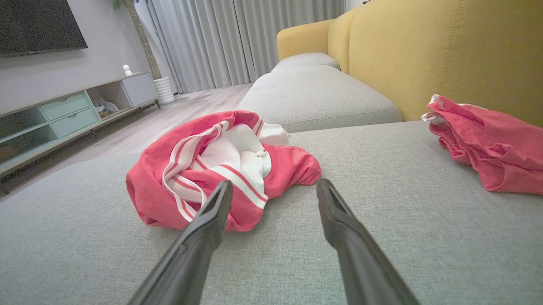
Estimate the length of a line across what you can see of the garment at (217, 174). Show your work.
Physical size ≈ 20.1 cm
Endpoints: (149, 225), (281, 127)
Apparent size = √((281 - 149)² + (225 - 127)²) = 164 px
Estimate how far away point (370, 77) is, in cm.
95.1
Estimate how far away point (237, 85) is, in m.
3.545
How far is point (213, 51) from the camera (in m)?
3.454
